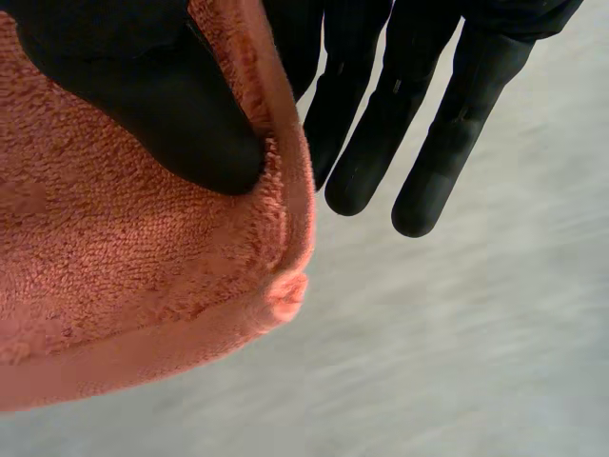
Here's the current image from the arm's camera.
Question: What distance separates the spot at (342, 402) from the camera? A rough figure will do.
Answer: 0.61 m or so.

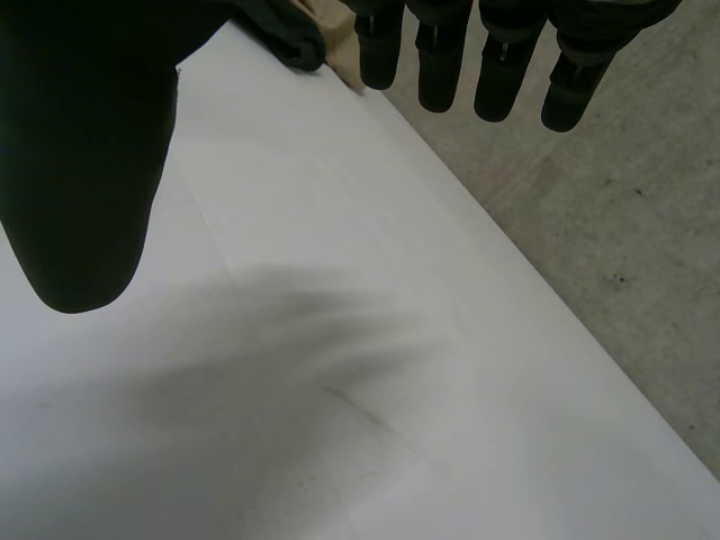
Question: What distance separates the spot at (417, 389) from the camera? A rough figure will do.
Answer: 0.26 m or so.

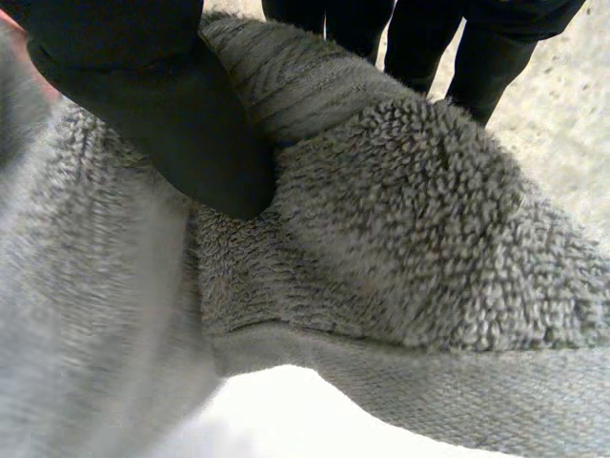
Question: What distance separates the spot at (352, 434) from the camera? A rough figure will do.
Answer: 0.30 m or so.

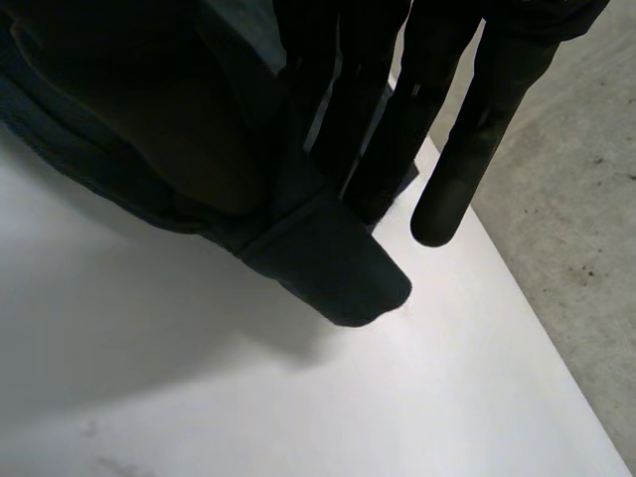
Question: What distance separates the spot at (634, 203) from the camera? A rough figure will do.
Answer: 0.44 m or so.

